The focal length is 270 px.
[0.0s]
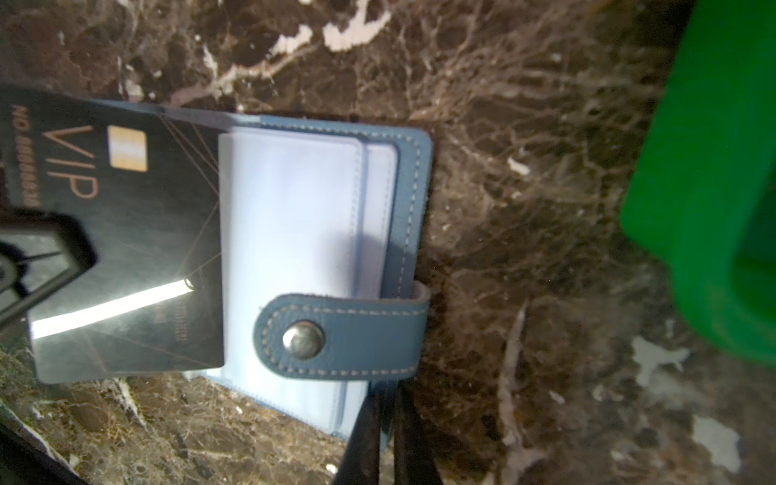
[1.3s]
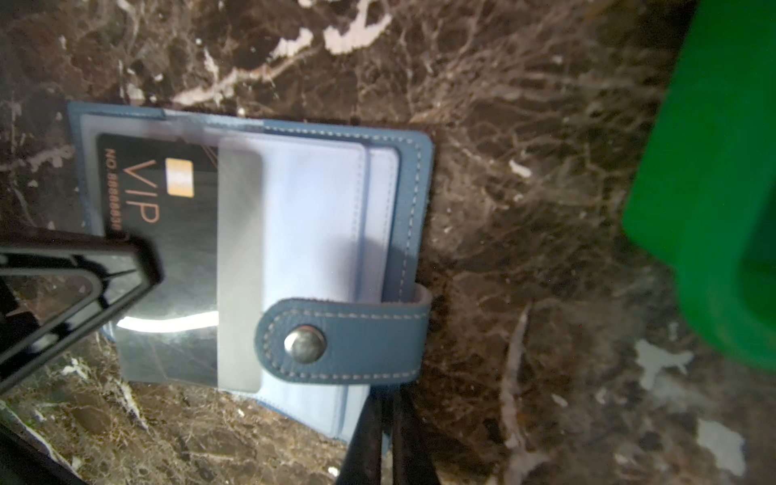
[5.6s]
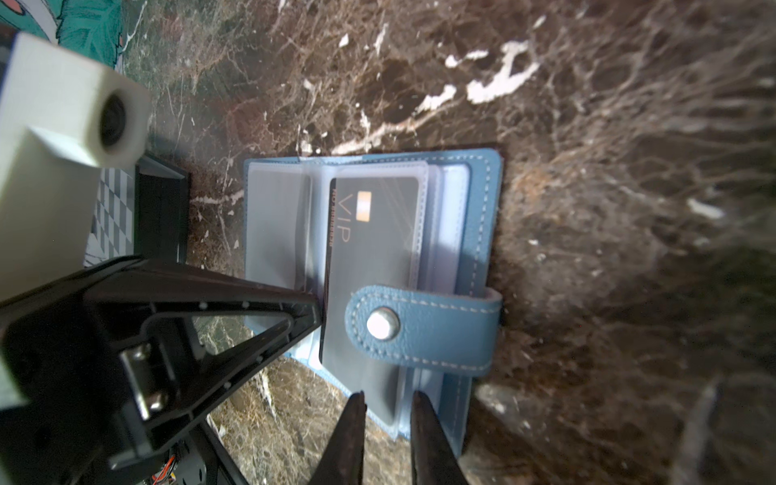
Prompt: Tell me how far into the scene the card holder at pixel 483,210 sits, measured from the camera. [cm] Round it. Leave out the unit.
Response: 9

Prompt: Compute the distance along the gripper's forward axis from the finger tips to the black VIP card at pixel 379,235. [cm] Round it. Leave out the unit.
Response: 3

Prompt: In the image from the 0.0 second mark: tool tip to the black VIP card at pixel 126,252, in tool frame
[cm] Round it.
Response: 8 left, then 5 up, then 2 forward

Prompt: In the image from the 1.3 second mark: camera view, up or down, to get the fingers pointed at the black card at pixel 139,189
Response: up

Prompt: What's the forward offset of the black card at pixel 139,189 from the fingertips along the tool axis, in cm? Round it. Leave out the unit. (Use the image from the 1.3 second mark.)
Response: 3

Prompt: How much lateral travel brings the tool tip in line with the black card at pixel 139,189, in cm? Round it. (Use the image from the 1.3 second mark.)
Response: 9 left

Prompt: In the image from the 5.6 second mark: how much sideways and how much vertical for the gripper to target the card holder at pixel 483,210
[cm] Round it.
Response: 3 right, then 6 up

